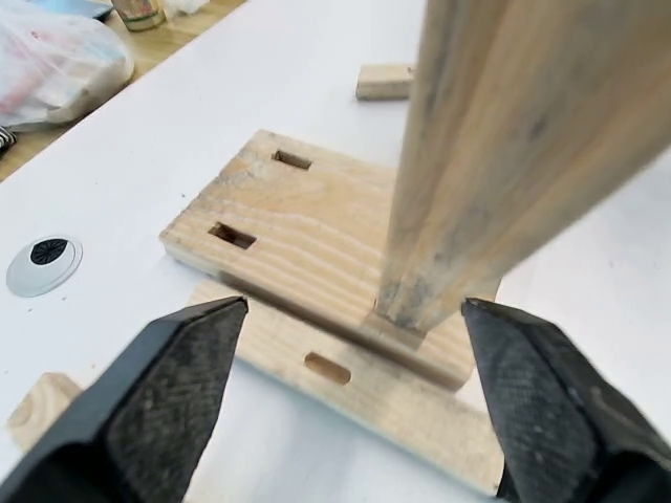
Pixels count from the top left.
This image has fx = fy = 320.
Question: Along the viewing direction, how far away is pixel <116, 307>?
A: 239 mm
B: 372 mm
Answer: A: 239 mm

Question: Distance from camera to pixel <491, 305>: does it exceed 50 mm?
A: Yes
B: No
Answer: A: Yes

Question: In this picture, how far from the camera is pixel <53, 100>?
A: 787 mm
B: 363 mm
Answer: B: 363 mm

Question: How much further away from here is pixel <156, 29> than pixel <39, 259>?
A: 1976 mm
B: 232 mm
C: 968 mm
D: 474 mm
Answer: B: 232 mm

